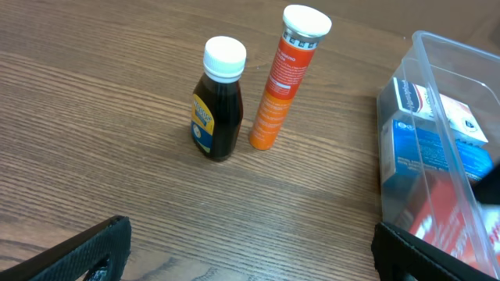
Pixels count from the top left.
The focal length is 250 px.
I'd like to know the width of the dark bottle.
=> 4.0 cm
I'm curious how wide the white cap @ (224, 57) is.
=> 2.8 cm
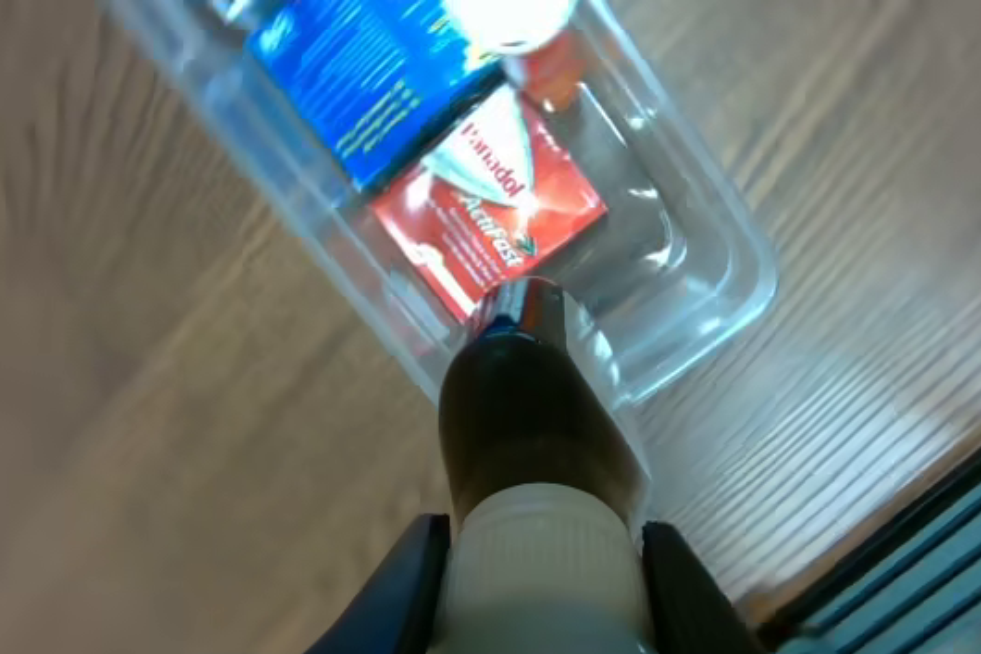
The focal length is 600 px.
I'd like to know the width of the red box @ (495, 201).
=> 8.5 cm
